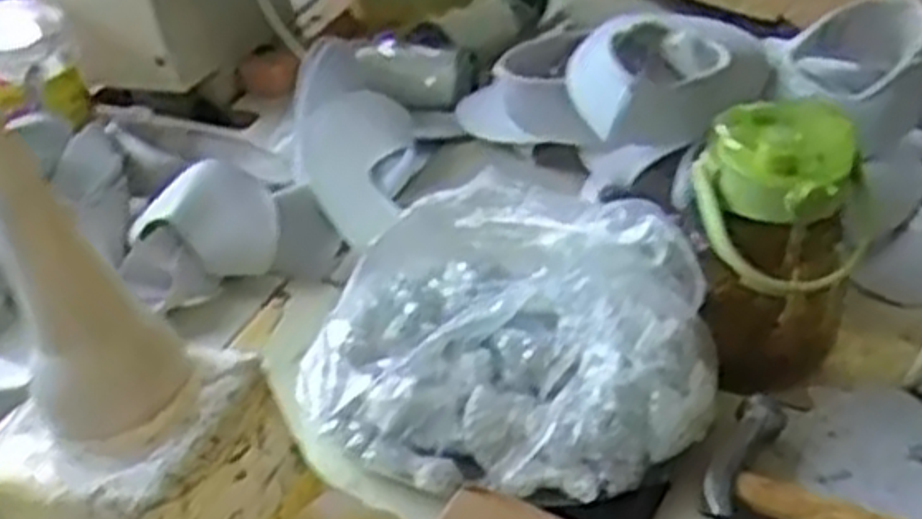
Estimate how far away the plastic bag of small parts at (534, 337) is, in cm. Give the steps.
Edge pixels: (300, 360), (717, 358)
Physical size ~ 24.3 cm
Size in pixels = sqrt((717 - 300)**2 + (360 - 358)**2) = 417 px
Focal length ~ 1170 px
Depth = focal length * physical size / size in pixels = 1170 * 24.3 / 417 = 68.2 cm
